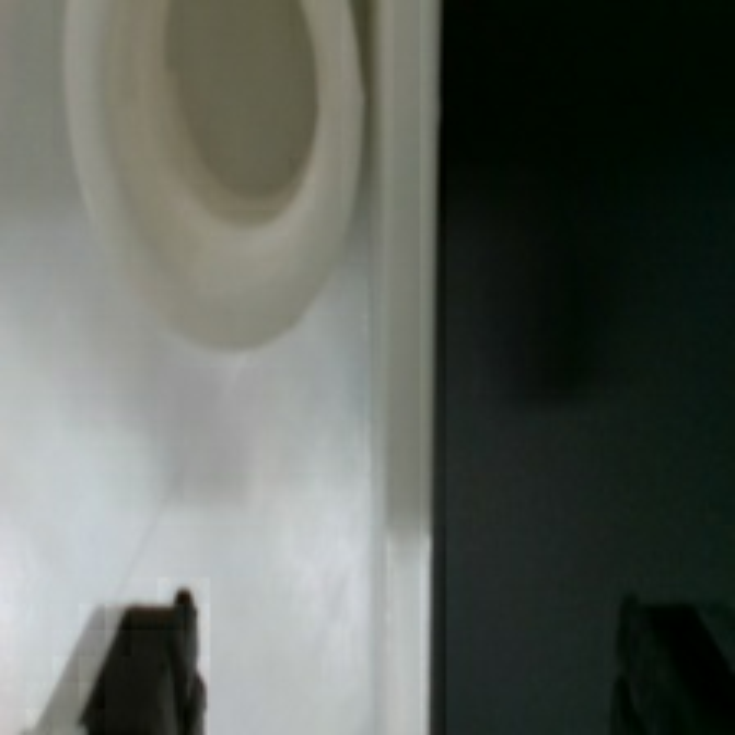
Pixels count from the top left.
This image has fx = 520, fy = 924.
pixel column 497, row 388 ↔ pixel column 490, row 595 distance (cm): 3.0
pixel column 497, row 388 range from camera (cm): 11.3
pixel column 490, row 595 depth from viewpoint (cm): 12.4
